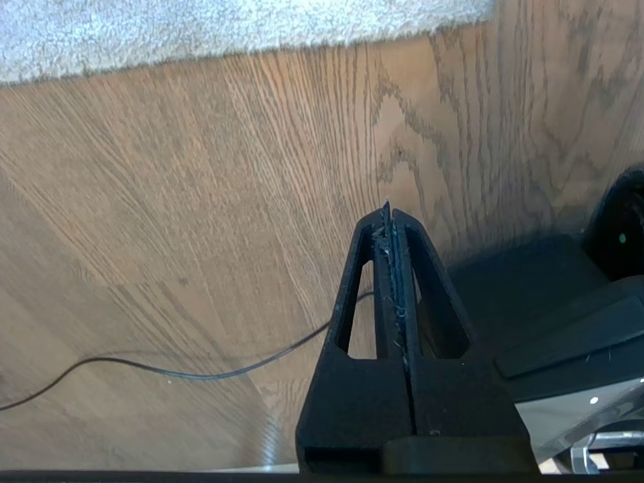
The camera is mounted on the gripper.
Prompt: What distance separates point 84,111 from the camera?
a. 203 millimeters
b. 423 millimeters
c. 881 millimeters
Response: b

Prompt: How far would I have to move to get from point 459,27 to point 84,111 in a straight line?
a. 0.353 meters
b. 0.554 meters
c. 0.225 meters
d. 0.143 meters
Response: a

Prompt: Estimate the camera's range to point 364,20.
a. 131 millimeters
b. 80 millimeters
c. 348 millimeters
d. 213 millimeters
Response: c

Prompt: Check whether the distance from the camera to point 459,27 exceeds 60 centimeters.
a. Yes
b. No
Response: b

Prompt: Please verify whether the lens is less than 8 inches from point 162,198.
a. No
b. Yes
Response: a

